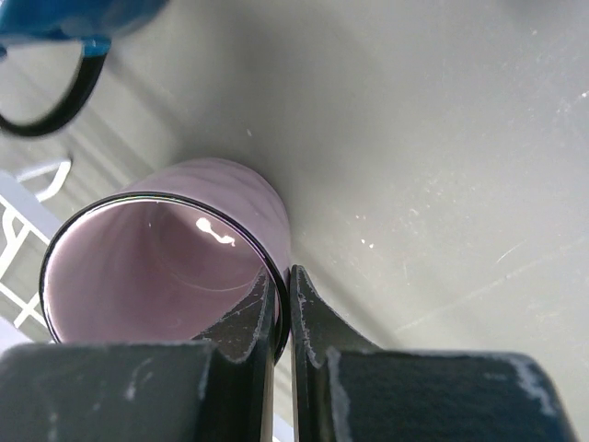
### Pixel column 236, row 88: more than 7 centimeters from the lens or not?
yep

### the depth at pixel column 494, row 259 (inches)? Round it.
Estimated at 7 inches.

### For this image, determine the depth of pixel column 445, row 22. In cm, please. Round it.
14 centimeters, roughly.

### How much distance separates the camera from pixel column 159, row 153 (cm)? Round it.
It's roughly 21 centimeters from the lens.

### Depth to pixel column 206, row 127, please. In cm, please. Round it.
Close to 19 centimeters.

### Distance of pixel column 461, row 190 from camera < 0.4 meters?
yep

